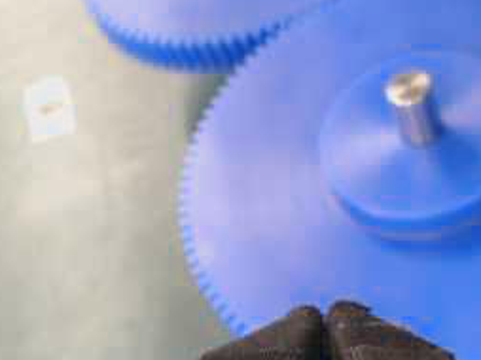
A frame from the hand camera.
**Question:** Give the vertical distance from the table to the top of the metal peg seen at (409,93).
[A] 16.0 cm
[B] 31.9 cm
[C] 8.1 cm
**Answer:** [C] 8.1 cm

